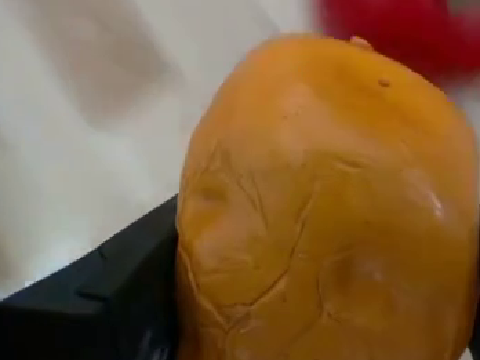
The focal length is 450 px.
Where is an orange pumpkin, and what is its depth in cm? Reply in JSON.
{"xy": [327, 222], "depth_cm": 7.4}
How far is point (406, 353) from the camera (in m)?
0.08
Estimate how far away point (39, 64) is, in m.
0.20
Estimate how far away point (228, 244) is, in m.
0.08
